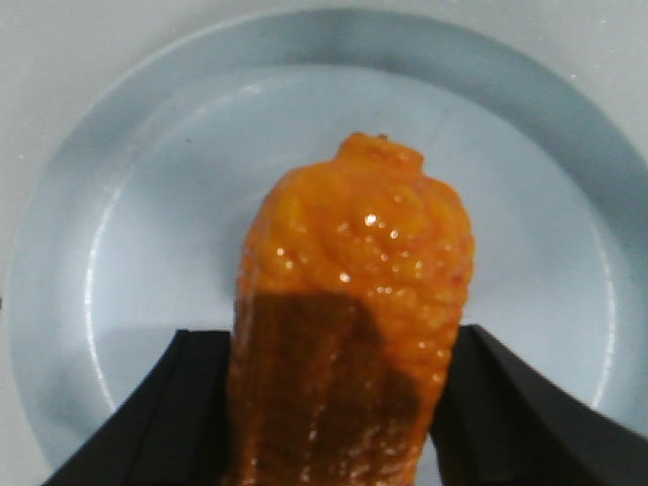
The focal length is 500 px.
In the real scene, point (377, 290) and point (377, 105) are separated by 6.6 cm, point to point.
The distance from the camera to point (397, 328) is 8.7 cm.
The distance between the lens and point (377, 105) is 13.4 cm.
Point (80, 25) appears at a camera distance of 13.6 cm.
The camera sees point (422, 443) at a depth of 9.8 cm.
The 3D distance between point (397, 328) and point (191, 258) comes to 8.1 cm.
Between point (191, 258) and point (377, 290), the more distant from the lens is point (191, 258).
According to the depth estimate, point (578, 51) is 12.7 cm from the camera.
